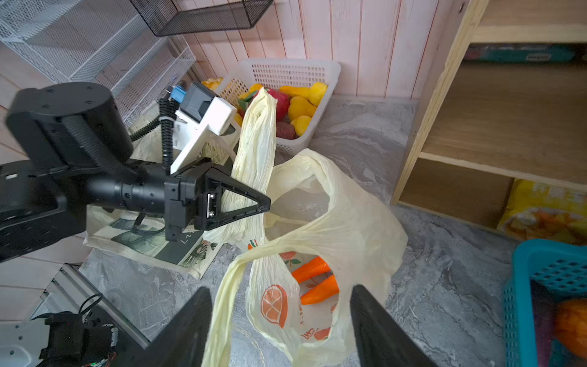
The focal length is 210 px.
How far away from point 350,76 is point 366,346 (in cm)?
62.6

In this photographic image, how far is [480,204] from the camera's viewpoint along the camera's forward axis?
14.23 inches

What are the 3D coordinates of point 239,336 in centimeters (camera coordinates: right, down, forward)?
(-7.5, 28.1, 39.1)

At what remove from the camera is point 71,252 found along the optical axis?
0.624 metres

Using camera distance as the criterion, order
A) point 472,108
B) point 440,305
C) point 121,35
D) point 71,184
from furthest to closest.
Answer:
1. point 121,35
2. point 440,305
3. point 472,108
4. point 71,184

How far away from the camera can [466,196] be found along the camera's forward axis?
37.4cm

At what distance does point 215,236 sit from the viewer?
26.2cm

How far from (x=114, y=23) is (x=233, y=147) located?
18.07 inches

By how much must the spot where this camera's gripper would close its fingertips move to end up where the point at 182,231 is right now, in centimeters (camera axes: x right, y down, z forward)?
(-9.9, 0.0, 11.7)

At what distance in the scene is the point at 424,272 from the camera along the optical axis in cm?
35.6

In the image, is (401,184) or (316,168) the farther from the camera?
(401,184)

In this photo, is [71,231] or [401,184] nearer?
[71,231]

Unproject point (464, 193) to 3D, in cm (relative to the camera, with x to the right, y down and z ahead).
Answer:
(34.2, 2.3, 37.7)

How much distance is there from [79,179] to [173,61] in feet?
1.915

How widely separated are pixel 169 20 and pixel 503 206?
0.873m

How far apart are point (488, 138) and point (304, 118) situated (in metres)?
0.347

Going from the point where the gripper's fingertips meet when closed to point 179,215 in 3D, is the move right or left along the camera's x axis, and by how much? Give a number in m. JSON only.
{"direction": "left", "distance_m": 0.096}

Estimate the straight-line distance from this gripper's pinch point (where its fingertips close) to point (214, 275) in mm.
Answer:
425

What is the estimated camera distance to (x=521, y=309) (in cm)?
23.0

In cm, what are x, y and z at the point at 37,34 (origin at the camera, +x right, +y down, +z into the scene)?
(-47.6, -27.0, 40.3)

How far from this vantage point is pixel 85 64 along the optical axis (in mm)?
479

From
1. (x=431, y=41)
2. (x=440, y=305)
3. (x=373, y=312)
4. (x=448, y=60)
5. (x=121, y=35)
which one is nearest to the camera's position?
(x=373, y=312)

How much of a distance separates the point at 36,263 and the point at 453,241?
1007 mm

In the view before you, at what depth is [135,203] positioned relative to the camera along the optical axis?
0.218 metres

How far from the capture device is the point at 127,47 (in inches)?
22.27

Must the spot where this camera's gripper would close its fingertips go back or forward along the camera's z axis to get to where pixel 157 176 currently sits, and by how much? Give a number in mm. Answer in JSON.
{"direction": "forward", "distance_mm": 125}
